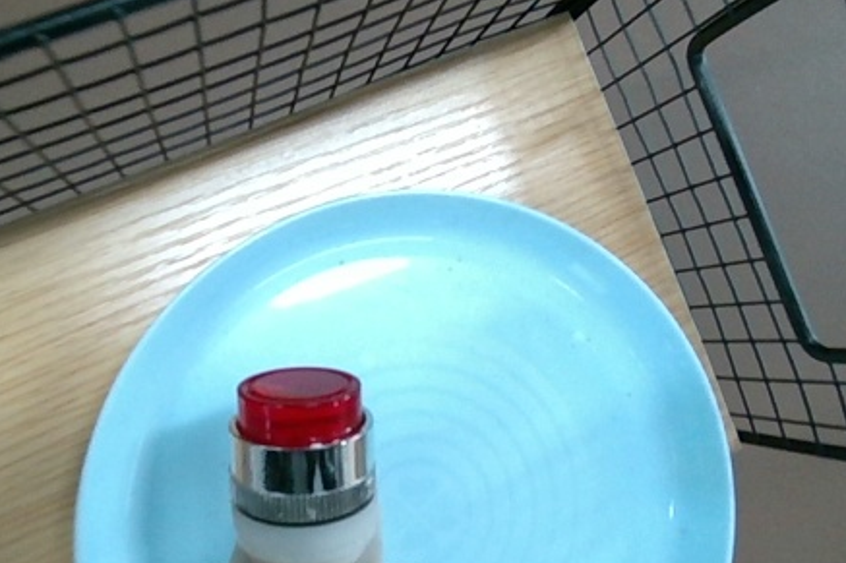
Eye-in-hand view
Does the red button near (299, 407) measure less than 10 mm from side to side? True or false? false
